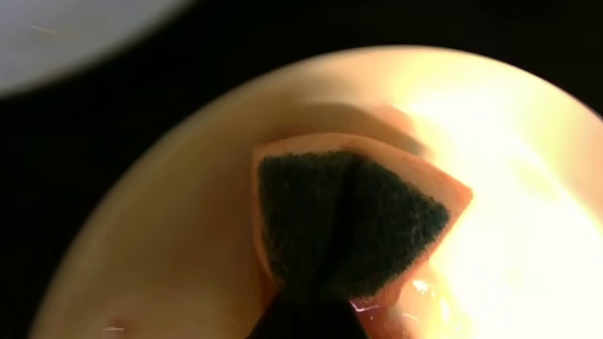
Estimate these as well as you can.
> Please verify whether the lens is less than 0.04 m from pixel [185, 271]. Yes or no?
no
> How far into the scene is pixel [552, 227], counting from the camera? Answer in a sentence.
The distance from the camera to pixel [552, 227] is 0.113 m.
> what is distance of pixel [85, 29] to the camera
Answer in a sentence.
Measured from the camera, pixel [85, 29] is 0.082 m away.
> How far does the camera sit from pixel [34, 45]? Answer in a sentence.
The depth of pixel [34, 45] is 0.081 m.
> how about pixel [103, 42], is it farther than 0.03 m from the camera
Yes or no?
yes
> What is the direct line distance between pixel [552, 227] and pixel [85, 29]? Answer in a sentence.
The direct distance between pixel [552, 227] and pixel [85, 29] works out to 0.145 m.
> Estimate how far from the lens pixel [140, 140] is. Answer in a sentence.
The z-distance from the camera to pixel [140, 140] is 0.094 m.
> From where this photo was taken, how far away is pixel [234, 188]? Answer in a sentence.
The estimated depth of pixel [234, 188] from the camera is 0.097 m.
